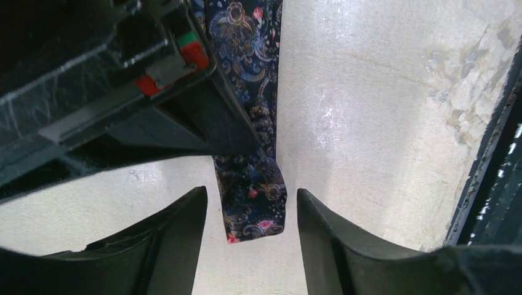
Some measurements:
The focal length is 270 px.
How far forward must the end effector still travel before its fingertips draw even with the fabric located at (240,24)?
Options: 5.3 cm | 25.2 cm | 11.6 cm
5.3 cm
